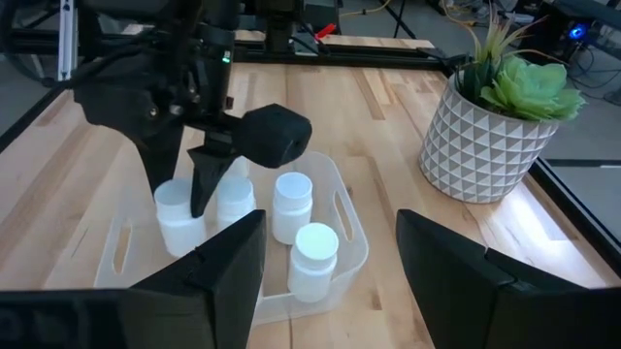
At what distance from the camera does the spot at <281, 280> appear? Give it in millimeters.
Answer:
309 mm.
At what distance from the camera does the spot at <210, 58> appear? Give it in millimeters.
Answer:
227 mm.
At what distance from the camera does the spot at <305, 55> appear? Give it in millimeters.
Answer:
661 mm.
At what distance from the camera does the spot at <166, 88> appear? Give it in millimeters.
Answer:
193 mm.
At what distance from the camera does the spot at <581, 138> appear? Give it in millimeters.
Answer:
2180 mm.
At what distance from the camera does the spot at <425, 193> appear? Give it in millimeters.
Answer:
416 mm.
